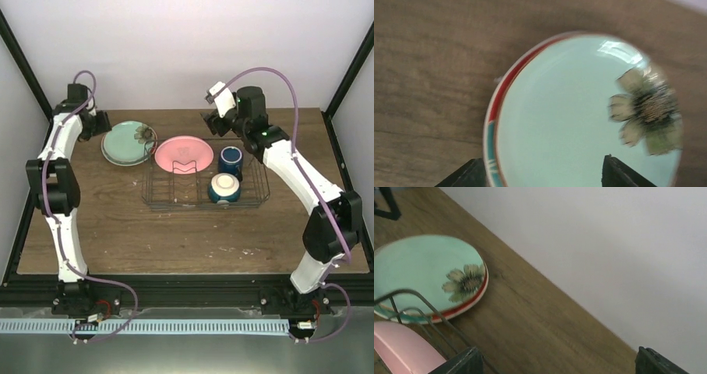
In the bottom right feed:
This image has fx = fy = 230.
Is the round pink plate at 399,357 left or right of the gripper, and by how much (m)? My estimate is 0.121 metres left.
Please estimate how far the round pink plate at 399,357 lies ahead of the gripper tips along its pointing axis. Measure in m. Close to 0.054 metres.
